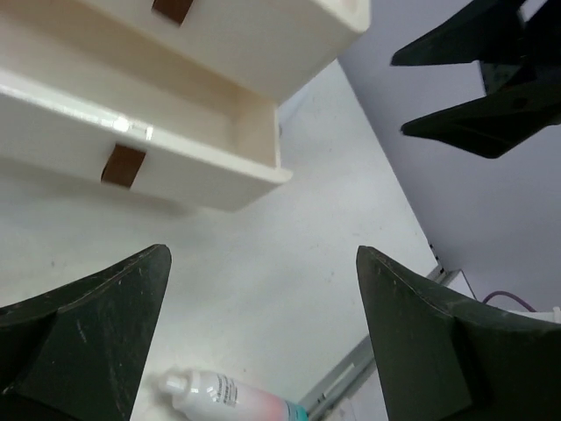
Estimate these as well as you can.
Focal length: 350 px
(1) What's the length of the vector from the point at (x=205, y=153) to the point at (x=366, y=345)? Measure in centimeters.
Solution: 40.1
(2) whats closer to the camera the point at (x=277, y=76) or the point at (x=205, y=153)
Solution: point at (x=205, y=153)
(3) Estimate the true distance between the point at (x=277, y=76) and the point at (x=100, y=346). Measure in centimeters.
Solution: 25.5
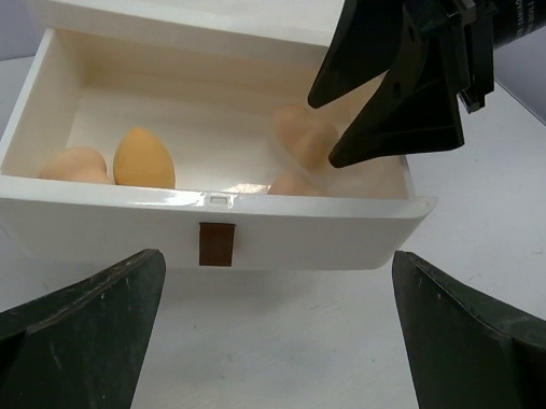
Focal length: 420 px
(4) What's the length of the vector from the point at (x=252, y=213) to the point at (x=509, y=171)? Measure in centimeters.
Solution: 53.4
(5) whats closer to the camera the point at (x=542, y=75) or the point at (x=383, y=273)
Solution: point at (x=383, y=273)
(6) Estimate the true distance between the point at (x=542, y=75) and the point at (x=383, y=273). Measure in centimeters.
Solution: 54.3
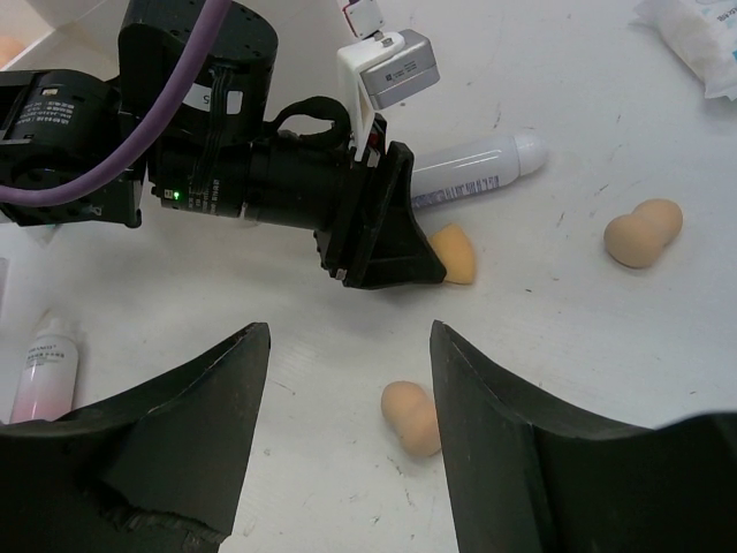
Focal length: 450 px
(7) What's the length of the vector from the point at (x=397, y=255) to the point at (x=608, y=184)? Measure in centimeters.
Solution: 19.0
(8) whats closer to the camera the point at (x=587, y=153) or the point at (x=76, y=368)
Solution: point at (x=587, y=153)
(9) Estimate the true distance between the point at (x=76, y=368) and the point at (x=430, y=150). Measure in centimeters.
Solution: 41.6
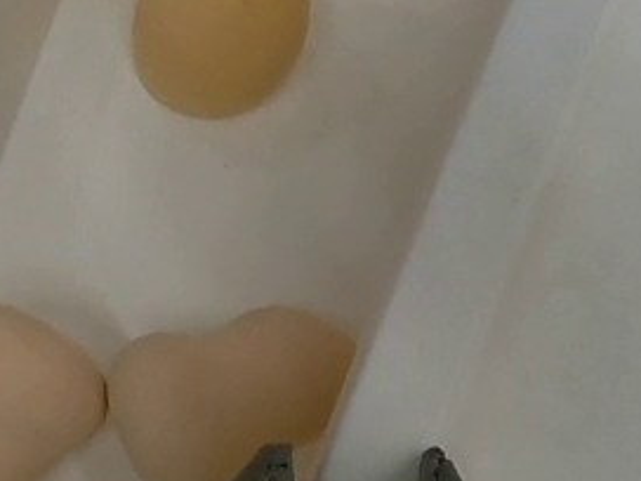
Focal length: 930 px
(10) What's the length of the vector from the point at (x=41, y=432) to the point at (x=126, y=20)? Measure in centimeters.
Solution: 10.8
(11) whats closer to the camera the point at (x=538, y=444) or the point at (x=418, y=295)
Solution: point at (x=418, y=295)
(12) Estimate the true distance between the point at (x=404, y=338) and the point at (x=144, y=67). Measure in centimeters.
Solution: 12.2
